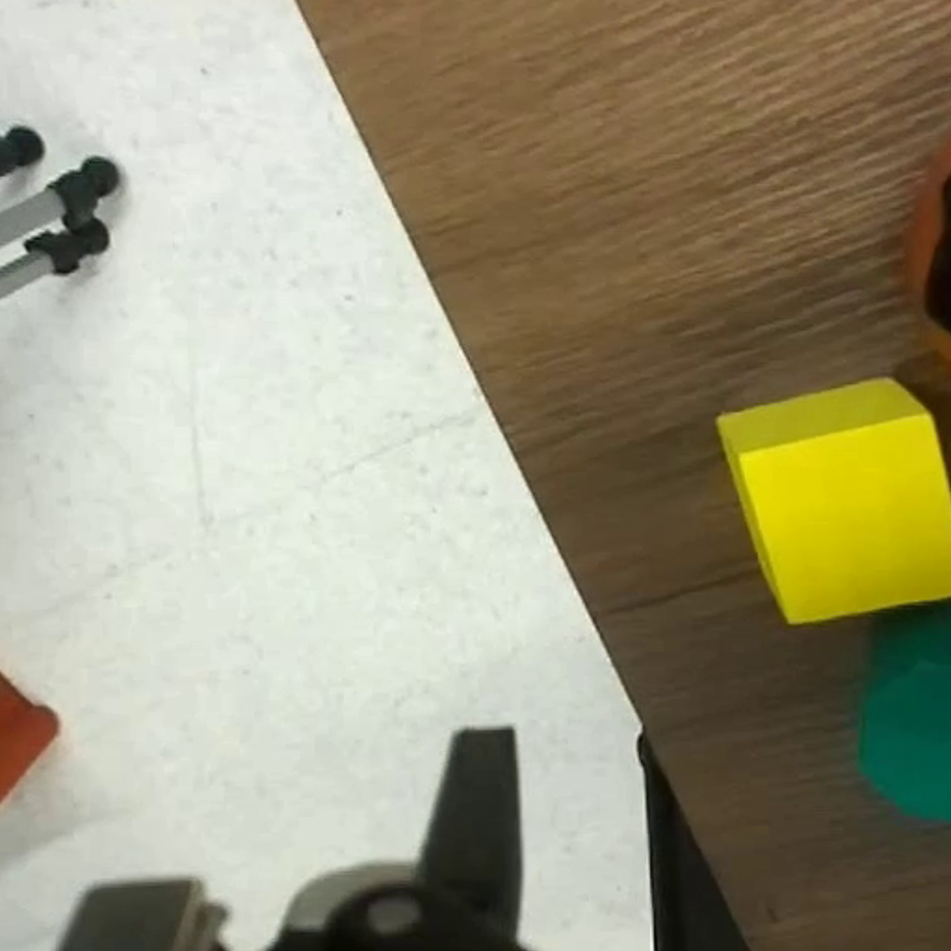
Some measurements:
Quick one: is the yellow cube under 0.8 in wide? nope
